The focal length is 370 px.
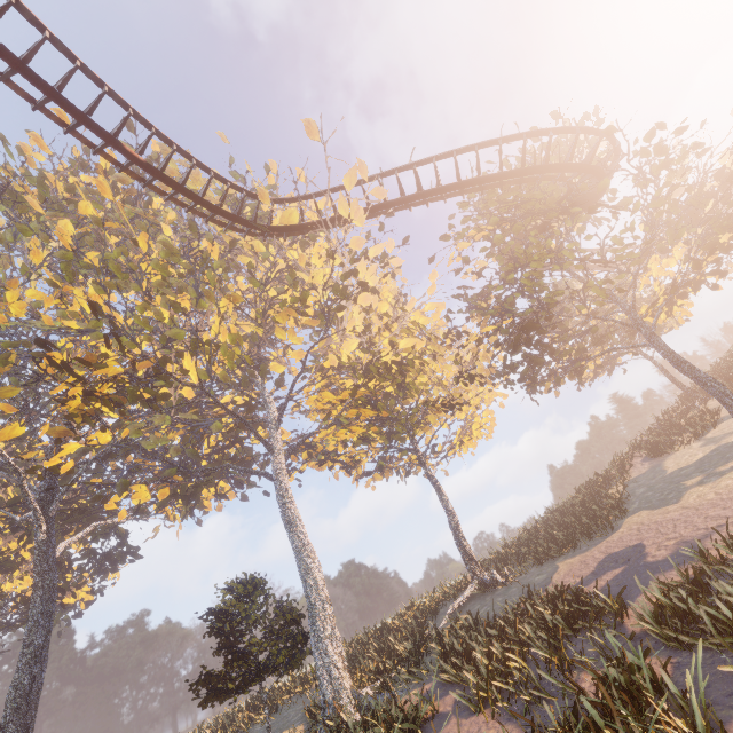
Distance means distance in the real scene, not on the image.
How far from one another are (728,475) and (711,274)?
1085 cm

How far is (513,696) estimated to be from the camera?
9.53 meters

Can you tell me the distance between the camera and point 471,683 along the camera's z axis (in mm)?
10641

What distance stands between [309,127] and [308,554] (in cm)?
1934

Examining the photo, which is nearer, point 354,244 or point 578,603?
point 578,603

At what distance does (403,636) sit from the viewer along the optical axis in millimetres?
19578

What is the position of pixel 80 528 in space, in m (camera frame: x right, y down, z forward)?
(-20.95, 11.88, 26.88)

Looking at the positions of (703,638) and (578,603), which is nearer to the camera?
(703,638)

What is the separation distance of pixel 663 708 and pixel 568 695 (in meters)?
2.47

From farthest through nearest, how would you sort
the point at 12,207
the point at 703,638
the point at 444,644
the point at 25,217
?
the point at 25,217 > the point at 12,207 > the point at 444,644 > the point at 703,638

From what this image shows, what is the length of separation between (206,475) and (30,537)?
552 inches

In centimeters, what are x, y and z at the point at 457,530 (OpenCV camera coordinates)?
(575, 1038, 2314)

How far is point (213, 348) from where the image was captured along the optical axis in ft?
63.8

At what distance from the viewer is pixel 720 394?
15.5 m

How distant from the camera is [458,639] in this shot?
1481 cm

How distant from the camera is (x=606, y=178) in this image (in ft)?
48.4

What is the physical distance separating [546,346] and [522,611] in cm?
1155

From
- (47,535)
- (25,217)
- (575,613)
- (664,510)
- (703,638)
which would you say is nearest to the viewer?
(703,638)

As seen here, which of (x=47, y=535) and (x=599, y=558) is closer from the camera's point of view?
(x=599, y=558)

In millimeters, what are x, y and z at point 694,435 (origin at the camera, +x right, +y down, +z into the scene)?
(20970, 4428, 23422)

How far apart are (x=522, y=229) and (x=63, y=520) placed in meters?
36.2

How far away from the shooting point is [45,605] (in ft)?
57.9

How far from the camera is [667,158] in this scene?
1504 cm
